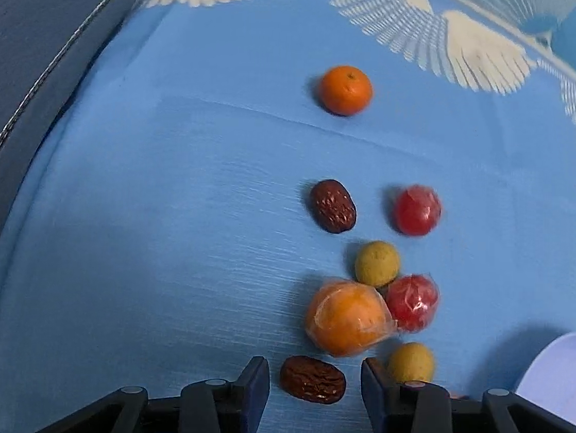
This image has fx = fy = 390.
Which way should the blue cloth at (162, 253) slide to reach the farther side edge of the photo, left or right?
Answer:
right
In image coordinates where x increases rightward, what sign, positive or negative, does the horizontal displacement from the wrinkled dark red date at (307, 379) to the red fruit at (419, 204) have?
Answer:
positive
